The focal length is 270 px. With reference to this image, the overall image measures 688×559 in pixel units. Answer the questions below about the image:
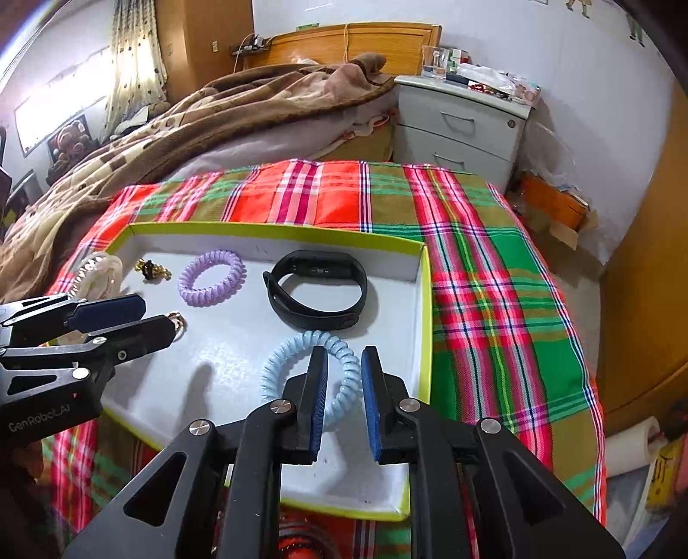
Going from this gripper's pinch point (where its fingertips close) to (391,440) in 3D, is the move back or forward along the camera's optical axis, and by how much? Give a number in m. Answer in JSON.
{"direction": "back", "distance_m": 0.063}

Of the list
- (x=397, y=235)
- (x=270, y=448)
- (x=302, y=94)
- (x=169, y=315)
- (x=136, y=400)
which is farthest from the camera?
(x=302, y=94)

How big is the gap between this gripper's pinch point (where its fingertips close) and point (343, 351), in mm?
13

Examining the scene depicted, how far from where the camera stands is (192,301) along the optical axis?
16.9 centimetres

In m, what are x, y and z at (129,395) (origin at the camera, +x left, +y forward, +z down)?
(0.142, 0.123, 0.071)

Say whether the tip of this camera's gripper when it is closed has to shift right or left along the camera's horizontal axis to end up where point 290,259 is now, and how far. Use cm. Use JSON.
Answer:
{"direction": "left", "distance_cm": 3.5}

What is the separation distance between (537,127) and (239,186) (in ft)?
3.157

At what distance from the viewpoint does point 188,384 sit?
0.133m

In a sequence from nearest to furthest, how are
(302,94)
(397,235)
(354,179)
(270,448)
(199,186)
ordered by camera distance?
1. (270,448)
2. (397,235)
3. (354,179)
4. (199,186)
5. (302,94)

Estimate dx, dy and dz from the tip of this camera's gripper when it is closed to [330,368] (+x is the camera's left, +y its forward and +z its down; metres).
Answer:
(0.007, 0.014, 0.008)

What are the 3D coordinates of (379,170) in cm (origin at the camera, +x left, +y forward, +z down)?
(-4.2, 28.0, -13.5)

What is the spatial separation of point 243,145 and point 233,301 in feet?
1.477

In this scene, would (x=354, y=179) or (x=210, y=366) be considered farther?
(x=354, y=179)

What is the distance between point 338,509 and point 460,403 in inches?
3.43

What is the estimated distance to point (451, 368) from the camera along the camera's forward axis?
0.140 metres

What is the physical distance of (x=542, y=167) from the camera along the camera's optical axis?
67.6cm

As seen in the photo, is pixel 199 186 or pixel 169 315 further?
pixel 199 186

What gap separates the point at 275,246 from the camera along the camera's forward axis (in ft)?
0.607

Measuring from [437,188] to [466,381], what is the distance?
8.34 inches

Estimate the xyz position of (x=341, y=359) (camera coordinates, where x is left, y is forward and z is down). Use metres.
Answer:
(0.000, 0.141, 0.038)

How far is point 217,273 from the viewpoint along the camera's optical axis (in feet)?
0.622

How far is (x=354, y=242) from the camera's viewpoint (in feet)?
0.557

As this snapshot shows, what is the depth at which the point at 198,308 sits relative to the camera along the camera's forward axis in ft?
0.553

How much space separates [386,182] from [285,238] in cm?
14.1

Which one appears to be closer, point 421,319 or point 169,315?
point 421,319

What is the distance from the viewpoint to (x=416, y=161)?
0.756 meters

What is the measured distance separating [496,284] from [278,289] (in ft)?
0.510
